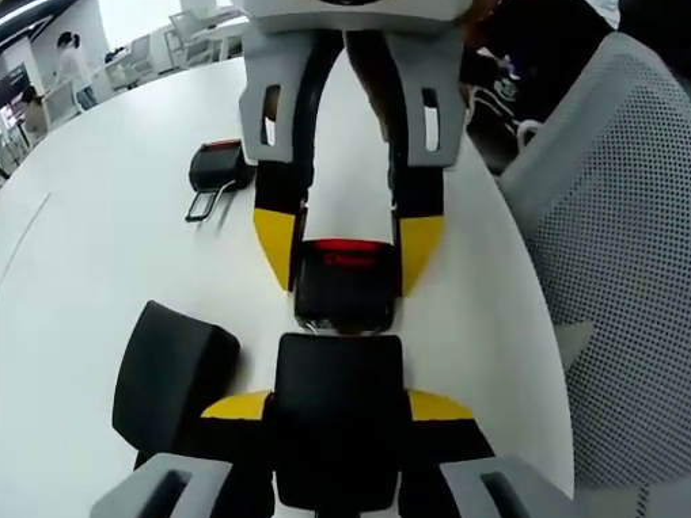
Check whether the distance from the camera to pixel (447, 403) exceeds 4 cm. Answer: yes
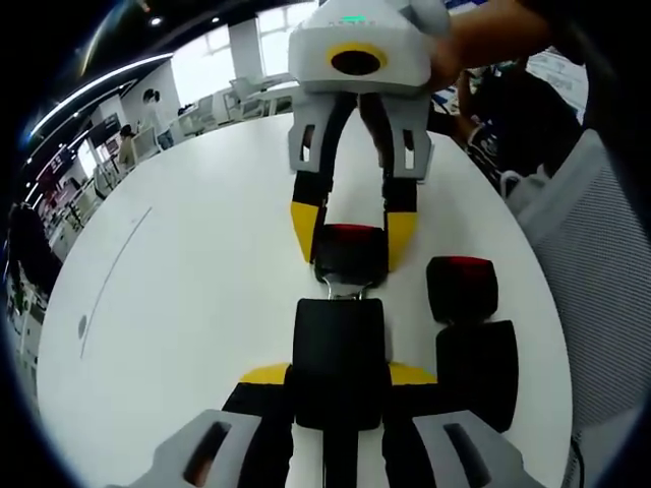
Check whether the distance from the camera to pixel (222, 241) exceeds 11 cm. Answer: yes
